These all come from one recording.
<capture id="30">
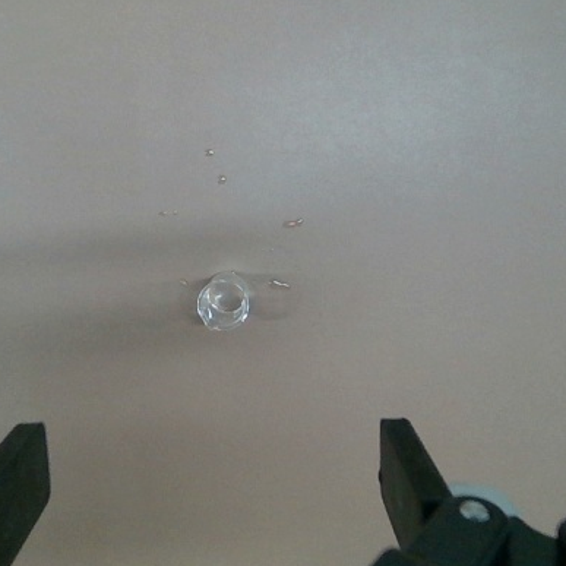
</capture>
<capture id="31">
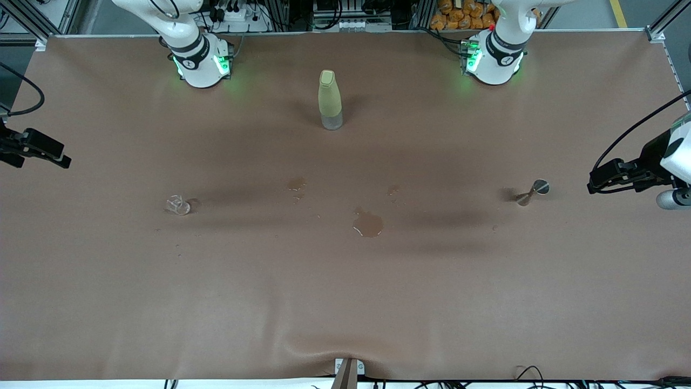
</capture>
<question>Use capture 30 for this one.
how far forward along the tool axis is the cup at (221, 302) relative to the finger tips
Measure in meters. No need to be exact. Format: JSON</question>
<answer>{"estimate_m": 0.44}</answer>
